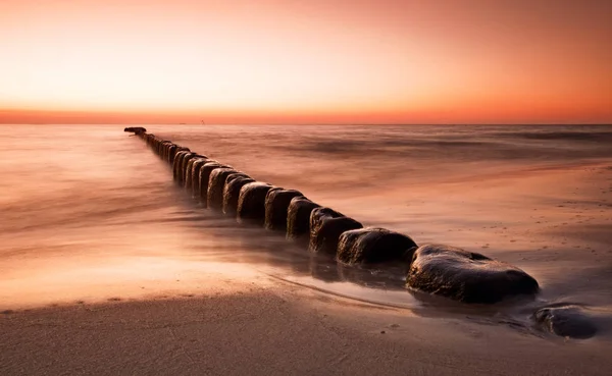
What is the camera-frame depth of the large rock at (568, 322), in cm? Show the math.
Edge pixels: (532, 317), (596, 325)
Physical size across the line of sight ≈ 29.3 cm
Apparent size = √((596 − 532)² + (325 − 317)²) = 64 px
Focal length ≈ 540 px
Distance = focal length × physical size ÷ apparent size = 540 × 29.3 ÷ 64 = 247.2 cm
